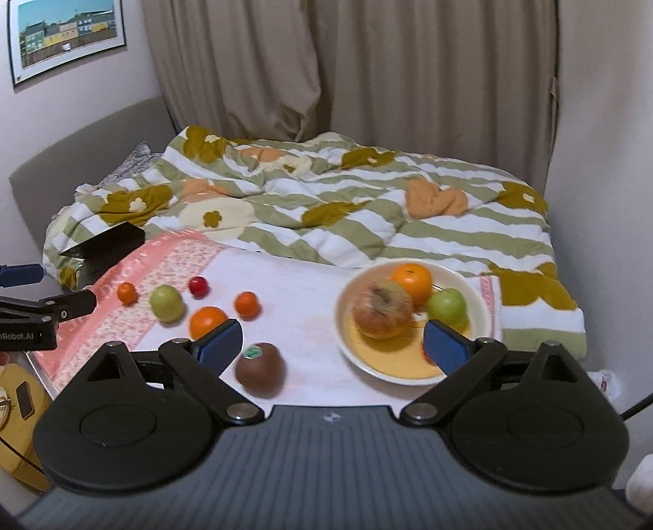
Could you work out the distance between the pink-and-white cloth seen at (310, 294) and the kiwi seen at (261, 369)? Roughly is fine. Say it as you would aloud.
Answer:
sixteen centimetres
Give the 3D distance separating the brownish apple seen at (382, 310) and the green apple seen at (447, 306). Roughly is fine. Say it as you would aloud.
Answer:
nine centimetres
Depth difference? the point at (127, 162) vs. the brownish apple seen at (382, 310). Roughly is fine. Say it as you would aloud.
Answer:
ninety-nine centimetres
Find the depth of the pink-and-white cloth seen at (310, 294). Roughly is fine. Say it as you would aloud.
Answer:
forty-four centimetres
